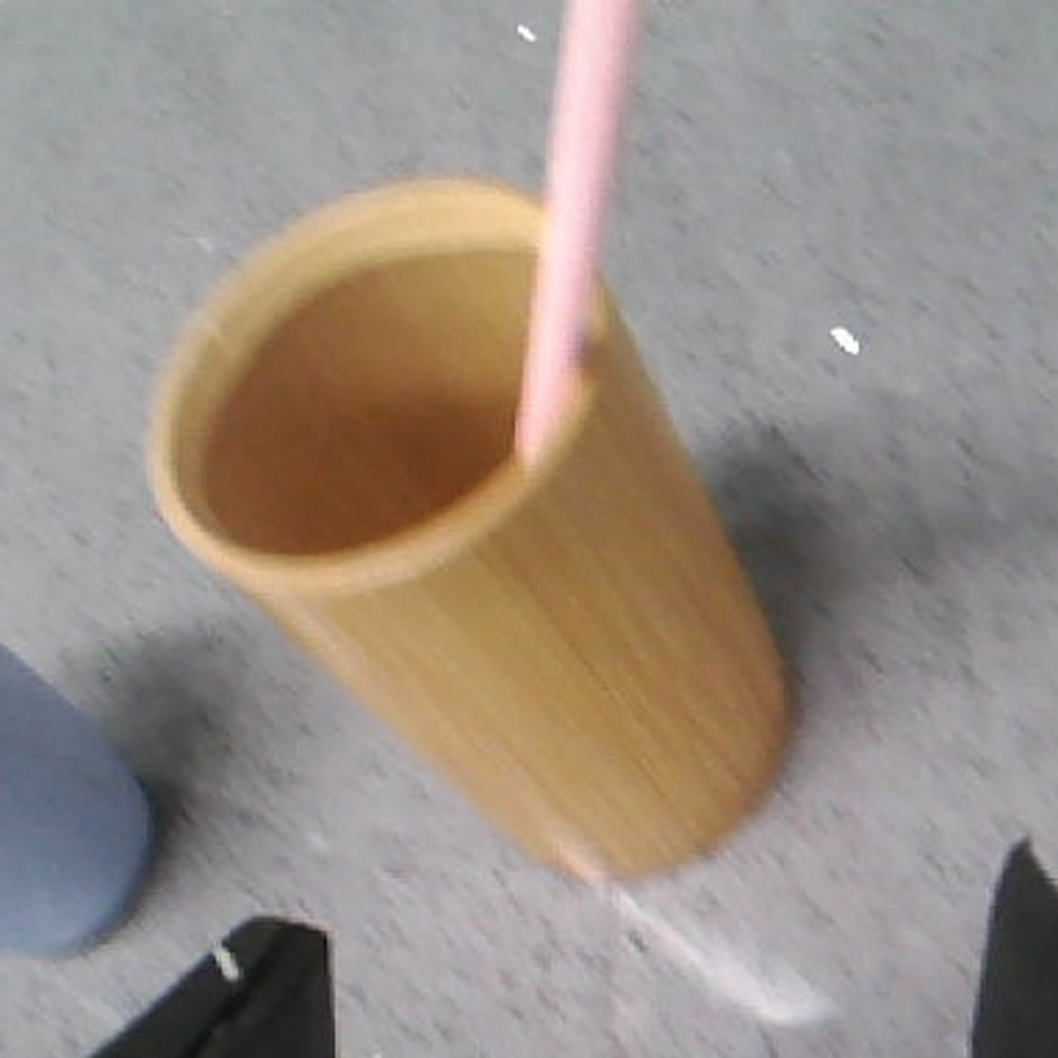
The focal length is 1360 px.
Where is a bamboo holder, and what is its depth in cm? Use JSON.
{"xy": [469, 519], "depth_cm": 20.1}
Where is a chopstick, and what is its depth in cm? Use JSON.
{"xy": [577, 206], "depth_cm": 18.3}
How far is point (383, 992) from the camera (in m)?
0.318
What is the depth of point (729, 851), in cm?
30.5
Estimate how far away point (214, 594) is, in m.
0.401
